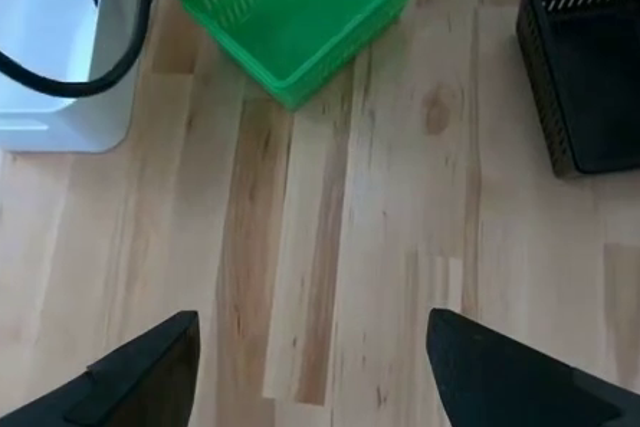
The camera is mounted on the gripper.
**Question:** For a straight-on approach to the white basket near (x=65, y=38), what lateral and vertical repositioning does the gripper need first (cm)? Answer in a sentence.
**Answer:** The move is 20.1 cm left and 9.5 cm up.

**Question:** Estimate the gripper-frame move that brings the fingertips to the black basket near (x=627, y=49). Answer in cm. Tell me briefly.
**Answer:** Estimate: 25.4 cm right, 8.1 cm up and 28.4 cm forward.

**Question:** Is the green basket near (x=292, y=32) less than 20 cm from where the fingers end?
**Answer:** No

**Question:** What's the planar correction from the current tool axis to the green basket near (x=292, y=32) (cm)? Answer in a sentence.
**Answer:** The alignment correction needed for the green basket near (x=292, y=32) in gripper coordinates is 0.1 cm right and 9.6 cm up.

